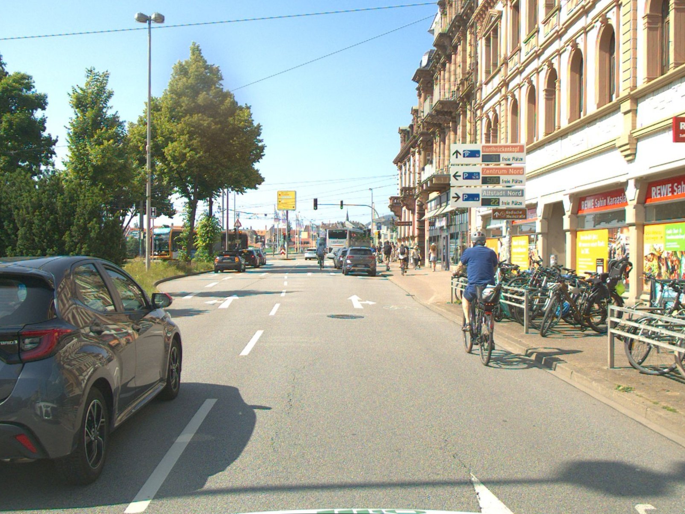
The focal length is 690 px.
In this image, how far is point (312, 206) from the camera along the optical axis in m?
72.6

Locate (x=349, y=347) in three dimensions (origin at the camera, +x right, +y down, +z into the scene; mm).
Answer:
(99, 1306, 10460)

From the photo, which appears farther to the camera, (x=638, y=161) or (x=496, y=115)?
(x=496, y=115)

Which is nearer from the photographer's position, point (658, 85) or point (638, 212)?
point (658, 85)

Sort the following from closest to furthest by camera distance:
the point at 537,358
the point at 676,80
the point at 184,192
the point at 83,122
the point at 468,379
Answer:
the point at 468,379
the point at 537,358
the point at 676,80
the point at 83,122
the point at 184,192

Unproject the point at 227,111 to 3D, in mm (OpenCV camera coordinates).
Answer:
(-7081, -8562, 42609)

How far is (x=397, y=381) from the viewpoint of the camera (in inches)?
313

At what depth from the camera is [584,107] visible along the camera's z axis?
22.2 meters

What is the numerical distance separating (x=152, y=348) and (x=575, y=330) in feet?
27.9

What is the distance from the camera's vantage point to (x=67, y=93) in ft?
73.7

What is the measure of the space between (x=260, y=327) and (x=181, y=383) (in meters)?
5.25

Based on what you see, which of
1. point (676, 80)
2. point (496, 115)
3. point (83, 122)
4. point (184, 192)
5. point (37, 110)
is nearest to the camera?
point (676, 80)

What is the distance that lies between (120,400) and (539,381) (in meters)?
4.89

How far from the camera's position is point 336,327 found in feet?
42.9

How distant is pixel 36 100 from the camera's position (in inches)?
1806

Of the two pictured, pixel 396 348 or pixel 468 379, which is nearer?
pixel 468 379

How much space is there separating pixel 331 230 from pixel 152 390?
222ft

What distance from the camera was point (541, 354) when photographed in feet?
32.9

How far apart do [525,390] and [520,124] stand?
2232cm

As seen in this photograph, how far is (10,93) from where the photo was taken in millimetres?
45285

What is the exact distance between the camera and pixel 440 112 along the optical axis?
42.9 metres

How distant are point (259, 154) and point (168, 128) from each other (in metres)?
6.13

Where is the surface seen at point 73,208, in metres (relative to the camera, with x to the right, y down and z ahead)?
(-6.38, -1.09, 16.32)
